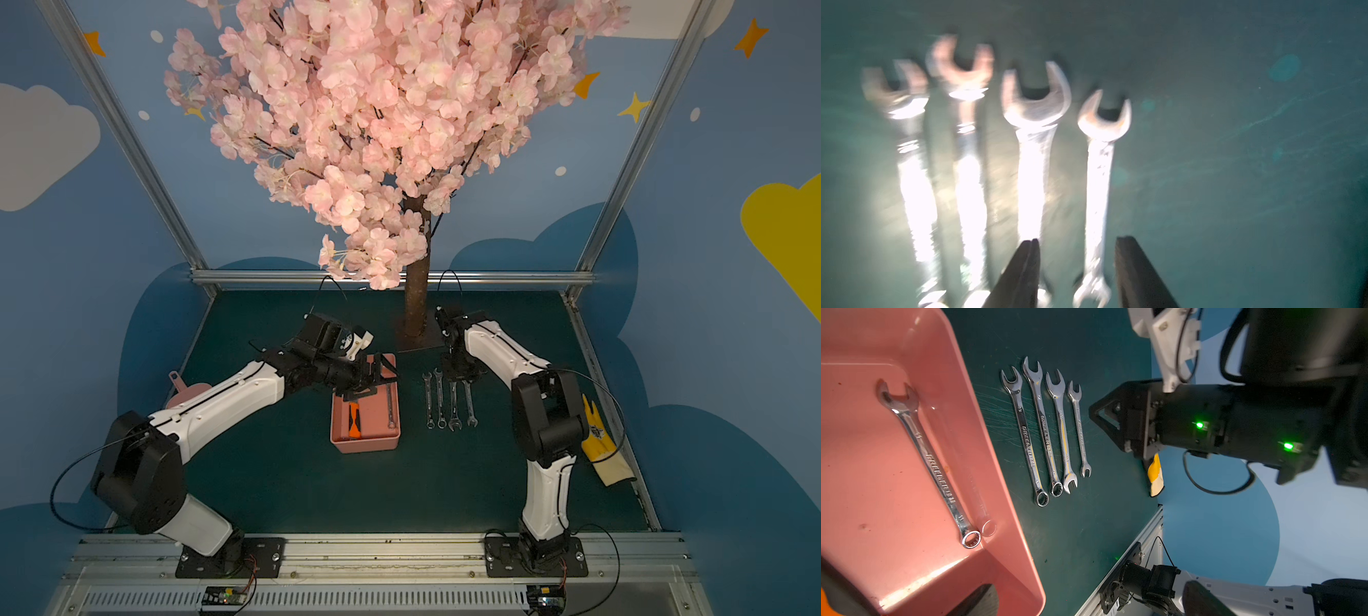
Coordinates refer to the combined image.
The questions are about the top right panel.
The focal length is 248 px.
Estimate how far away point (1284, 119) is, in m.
0.158
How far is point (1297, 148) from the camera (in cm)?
16.5
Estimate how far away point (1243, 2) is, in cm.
13.6
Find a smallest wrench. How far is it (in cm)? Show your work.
Position in the image: (1099, 197)
Endpoints: (1083, 301), (1104, 117)
Span in the image = sqrt((1104 - 1083)^2 + (301 - 117)^2) = 185 px
Physical span: about 12.7 cm
Depth = focal length * physical span / span in the image = 248 * 12.7 / 185 = 17.0 cm
